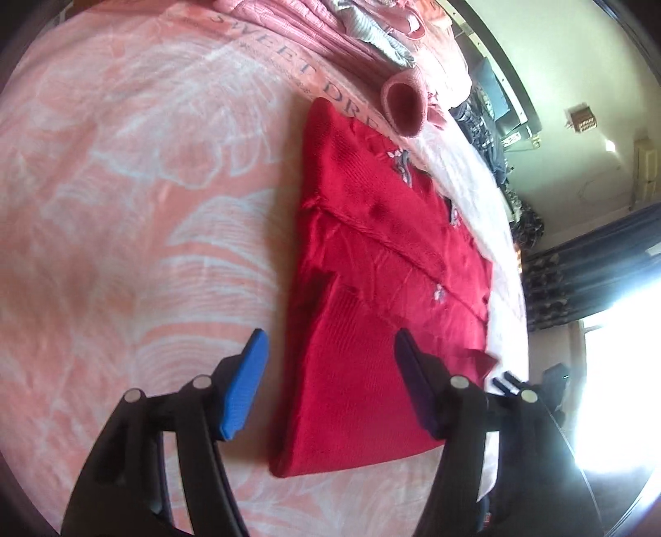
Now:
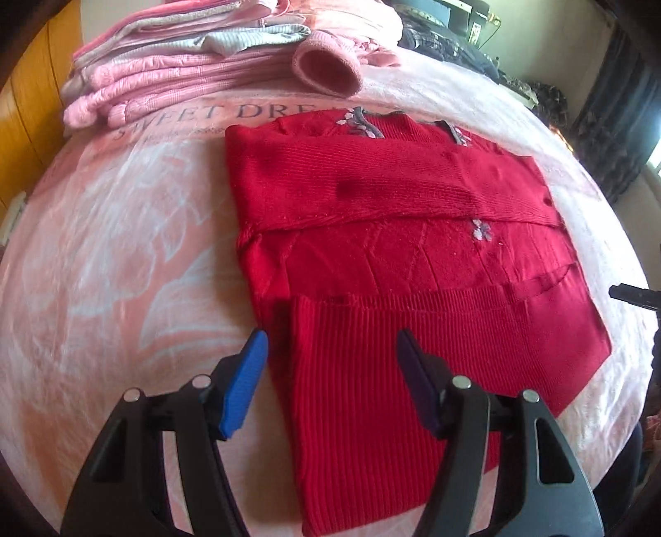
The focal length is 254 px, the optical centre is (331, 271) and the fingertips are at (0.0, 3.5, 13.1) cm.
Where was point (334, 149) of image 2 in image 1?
[381, 175]
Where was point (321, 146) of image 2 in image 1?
[377, 168]
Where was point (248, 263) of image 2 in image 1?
[309, 227]
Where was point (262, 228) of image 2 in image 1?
[323, 204]
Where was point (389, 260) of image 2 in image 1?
[385, 281]
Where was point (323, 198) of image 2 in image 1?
[362, 208]
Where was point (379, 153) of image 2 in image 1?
[405, 198]
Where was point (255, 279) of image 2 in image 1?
[310, 243]
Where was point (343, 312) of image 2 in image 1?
[352, 301]
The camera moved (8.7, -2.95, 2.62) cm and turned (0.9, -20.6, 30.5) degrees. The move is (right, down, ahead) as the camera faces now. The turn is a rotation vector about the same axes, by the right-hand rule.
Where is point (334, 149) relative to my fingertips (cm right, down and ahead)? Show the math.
Match in image 1: (381, 175)
Lens distortion: small
With the camera's turn undone = (381, 175) rotated by (-0.9, 20.6, -30.5) degrees = (417, 131)
Parallax in x = 417 - 334 = 83 px
Pixels from centre = 417 - 331 = 86 px
Depth = (focal length * move right - pixels from centre * move ahead) / parallax = (254 * 8.7 - 86 * 2.62) / 83 = (2209.8 - 225.32) / 83 = 1984.48 / 83 = 23.9 cm
Right of the camera: about 0.3 cm
Down from the camera: about -12.5 cm
Offset = (right, down, depth) - fingertips = (0.3, -12.5, 23.9) - (0.0, 3.5, 13.1) = (0.3, -16.0, 10.8) cm
Would the fingertips close on that exact spot? no
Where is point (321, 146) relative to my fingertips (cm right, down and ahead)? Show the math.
Match in image 1: (377, 168)
Lens distortion: small
With the camera's turn undone = (377, 168) rotated by (-0.9, 20.6, -30.5) degrees = (409, 128)
Parallax in x = 409 - 321 = 88 px
Pixels from centre = 409 - 331 = 78 px
Depth = (focal length * move right - pixels from centre * move ahead) / parallax = (254 * 8.7 - 78 * 2.62) / 88 = (2209.8 - 204.36) / 88 = 2005.44 / 88 = 22.8 cm
Right of the camera: about -1.0 cm
Down from the camera: about -12.3 cm
Offset = (right, down, depth) - fingertips = (-1.0, -12.3, 22.8) - (0.0, 3.5, 13.1) = (-1.0, -15.8, 9.7) cm
Would the fingertips close on that exact spot? no
